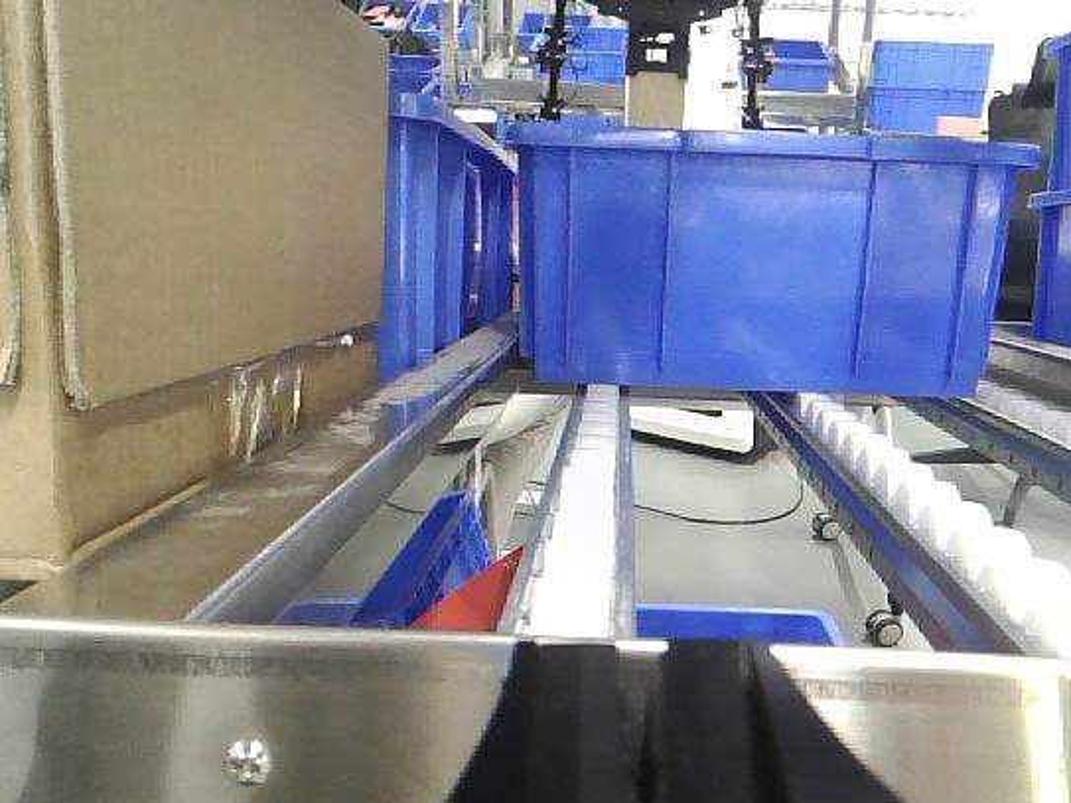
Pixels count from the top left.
the blue bin located at (746,261) depth = 26.3 in
physical length of the blue bin located at (746,261) = 13.1 in
the blue bin located at (746,261) span across = 7.0 in
